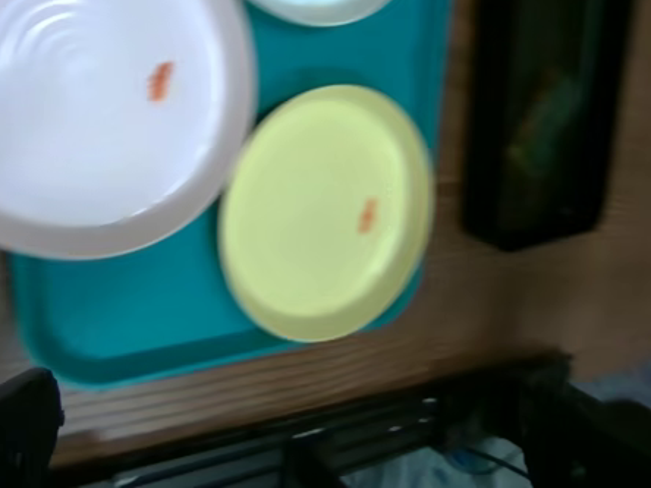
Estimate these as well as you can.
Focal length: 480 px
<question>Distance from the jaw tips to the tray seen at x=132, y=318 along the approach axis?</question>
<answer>6.7 inches</answer>
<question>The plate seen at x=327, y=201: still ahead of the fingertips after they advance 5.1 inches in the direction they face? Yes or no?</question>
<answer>yes</answer>
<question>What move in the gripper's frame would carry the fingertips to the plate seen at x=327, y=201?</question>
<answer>right: 1.1 inches; down: 2.7 inches; forward: 10.2 inches</answer>
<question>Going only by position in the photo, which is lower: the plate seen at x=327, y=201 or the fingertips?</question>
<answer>the fingertips</answer>
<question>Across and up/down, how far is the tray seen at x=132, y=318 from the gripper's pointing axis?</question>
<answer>left: 3.8 inches; down: 4.4 inches</answer>
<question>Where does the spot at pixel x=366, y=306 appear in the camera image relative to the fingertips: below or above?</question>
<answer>above</answer>
